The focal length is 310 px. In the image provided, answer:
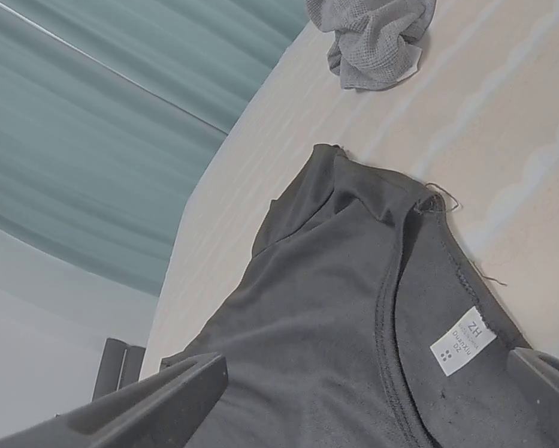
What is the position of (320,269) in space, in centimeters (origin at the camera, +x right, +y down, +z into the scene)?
(3.4, 3.9, 26.3)

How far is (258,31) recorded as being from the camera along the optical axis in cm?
132.0

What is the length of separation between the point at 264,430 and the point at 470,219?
23.3 cm

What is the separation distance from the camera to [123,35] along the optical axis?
51.89 inches

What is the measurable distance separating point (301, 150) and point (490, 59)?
27.9cm

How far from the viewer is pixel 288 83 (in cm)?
74.4

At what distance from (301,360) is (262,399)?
66 mm

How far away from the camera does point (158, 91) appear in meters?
1.515

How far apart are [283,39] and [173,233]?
1441mm

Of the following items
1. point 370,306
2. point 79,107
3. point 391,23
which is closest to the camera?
point 370,306

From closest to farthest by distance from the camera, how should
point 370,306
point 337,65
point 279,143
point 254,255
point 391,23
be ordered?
point 370,306
point 391,23
point 254,255
point 337,65
point 279,143

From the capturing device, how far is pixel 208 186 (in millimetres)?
1114

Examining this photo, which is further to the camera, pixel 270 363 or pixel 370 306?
pixel 270 363

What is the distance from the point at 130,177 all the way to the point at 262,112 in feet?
4.322

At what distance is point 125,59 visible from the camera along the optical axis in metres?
1.399

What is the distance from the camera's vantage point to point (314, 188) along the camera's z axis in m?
0.304

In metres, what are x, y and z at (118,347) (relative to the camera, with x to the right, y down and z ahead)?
(-1.236, 0.911, 2.219)

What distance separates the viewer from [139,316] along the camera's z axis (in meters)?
2.451

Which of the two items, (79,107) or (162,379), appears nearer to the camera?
(162,379)

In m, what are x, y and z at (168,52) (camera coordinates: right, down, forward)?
(-0.574, -0.804, 1.386)

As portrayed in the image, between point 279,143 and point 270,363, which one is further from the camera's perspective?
point 279,143

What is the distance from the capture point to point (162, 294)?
110.8 cm

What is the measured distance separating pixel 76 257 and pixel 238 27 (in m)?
2.066
